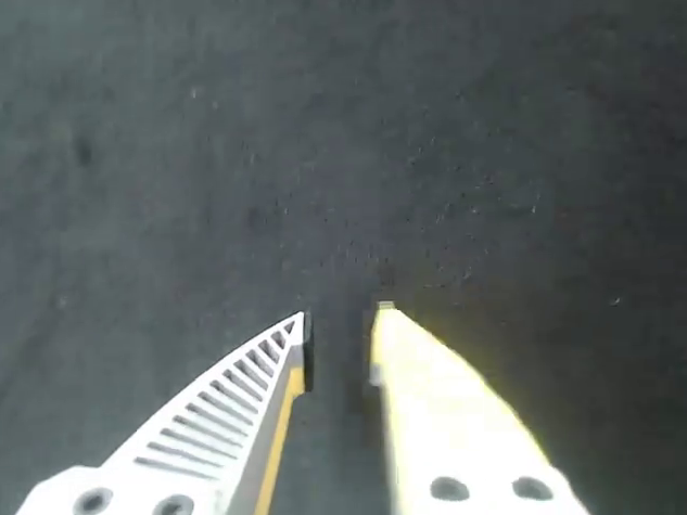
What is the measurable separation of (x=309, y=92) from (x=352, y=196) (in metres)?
0.04

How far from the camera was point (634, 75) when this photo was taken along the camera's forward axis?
0.14 m

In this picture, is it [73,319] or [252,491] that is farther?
[73,319]

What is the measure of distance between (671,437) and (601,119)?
0.286 ft

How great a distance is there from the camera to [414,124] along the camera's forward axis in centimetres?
15.1

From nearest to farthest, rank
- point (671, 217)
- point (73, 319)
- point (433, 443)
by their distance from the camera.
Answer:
point (433, 443) < point (671, 217) < point (73, 319)

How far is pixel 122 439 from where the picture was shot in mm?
150

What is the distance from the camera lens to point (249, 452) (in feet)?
0.27

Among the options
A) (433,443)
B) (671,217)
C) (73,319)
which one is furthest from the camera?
(73,319)

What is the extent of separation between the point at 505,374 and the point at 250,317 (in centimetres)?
7.5

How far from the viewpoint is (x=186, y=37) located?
167mm

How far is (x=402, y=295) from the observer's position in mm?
144

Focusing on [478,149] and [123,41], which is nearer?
[478,149]

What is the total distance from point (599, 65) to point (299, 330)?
0.12 metres

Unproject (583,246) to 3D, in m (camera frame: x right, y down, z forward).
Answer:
(0.066, -0.003, 0.138)

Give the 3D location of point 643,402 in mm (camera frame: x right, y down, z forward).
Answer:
(78, 38, 130)

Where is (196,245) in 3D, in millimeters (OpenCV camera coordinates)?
(-46, -4, 155)

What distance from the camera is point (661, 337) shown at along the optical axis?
0.13 metres

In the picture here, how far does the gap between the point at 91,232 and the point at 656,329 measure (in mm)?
170

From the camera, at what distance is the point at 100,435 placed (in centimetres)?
15.2

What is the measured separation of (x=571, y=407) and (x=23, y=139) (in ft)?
0.64

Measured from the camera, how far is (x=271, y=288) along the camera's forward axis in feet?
0.49
